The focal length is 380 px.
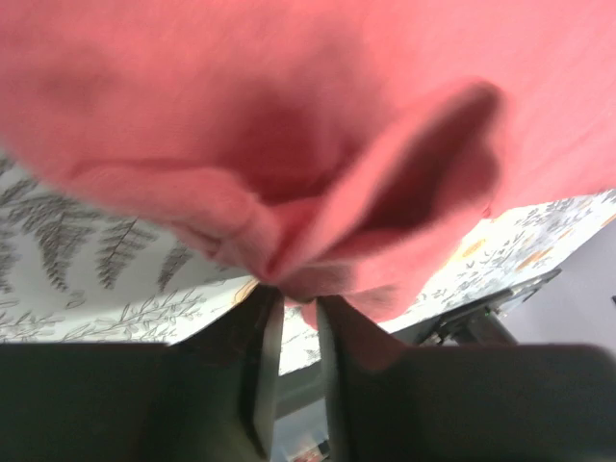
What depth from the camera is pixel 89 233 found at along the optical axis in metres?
0.095

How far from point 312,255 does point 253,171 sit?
0.099 ft

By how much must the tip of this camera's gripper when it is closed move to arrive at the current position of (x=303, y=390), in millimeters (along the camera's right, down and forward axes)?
(4, 117, 177)

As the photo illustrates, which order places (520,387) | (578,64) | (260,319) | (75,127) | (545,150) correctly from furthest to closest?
(545,150) > (578,64) > (260,319) > (75,127) > (520,387)

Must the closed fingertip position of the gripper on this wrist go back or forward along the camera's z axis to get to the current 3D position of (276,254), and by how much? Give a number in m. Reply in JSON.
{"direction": "back", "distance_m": 0.039}

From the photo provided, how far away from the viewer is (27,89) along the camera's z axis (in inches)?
2.53

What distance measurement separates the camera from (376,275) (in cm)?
12.7

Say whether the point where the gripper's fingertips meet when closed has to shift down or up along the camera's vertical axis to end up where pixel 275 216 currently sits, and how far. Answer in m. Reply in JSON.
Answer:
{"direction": "up", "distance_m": 0.023}

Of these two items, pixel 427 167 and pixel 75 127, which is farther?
pixel 427 167

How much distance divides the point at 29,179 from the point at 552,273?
77.1cm

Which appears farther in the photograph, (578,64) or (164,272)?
(578,64)

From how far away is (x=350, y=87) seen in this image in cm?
10.4

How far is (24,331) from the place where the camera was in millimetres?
109

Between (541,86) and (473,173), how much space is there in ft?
0.210

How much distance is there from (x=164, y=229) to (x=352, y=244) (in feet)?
0.189

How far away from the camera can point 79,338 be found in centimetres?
12.4

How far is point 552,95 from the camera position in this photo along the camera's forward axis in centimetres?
16.7

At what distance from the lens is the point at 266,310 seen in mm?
100

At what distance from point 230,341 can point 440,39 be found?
10.0 centimetres

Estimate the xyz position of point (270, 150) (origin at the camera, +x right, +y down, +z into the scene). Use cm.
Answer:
(-0.8, -2.3, 10.6)

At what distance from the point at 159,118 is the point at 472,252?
0.896 ft

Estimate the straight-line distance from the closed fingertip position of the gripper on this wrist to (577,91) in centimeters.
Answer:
16.0

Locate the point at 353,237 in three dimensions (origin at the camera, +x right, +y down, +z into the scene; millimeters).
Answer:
(18, 1, 125)

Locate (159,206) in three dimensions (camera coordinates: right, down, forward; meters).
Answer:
(-0.033, -0.007, 0.088)

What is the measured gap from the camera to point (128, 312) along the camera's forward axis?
5.01 inches

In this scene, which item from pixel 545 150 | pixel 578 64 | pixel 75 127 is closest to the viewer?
pixel 75 127

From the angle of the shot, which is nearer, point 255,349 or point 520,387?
point 520,387
